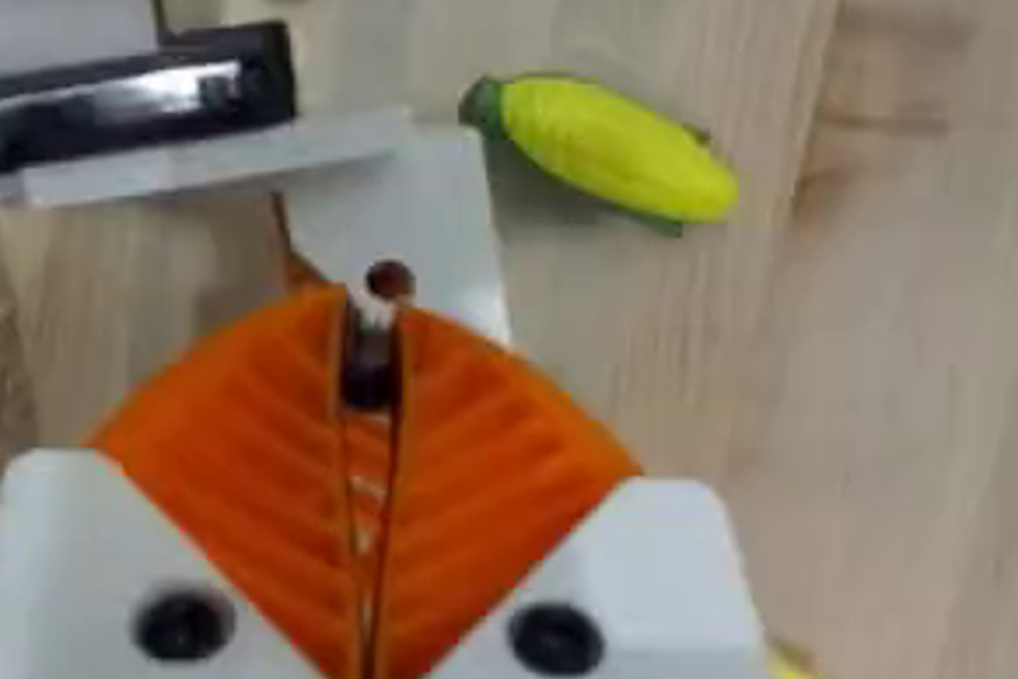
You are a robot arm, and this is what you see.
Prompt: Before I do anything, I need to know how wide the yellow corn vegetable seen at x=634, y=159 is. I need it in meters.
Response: 0.03 m.

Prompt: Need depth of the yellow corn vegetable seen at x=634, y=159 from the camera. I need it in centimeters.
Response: 40 cm.

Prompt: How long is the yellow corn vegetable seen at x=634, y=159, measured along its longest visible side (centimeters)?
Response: 9 cm.

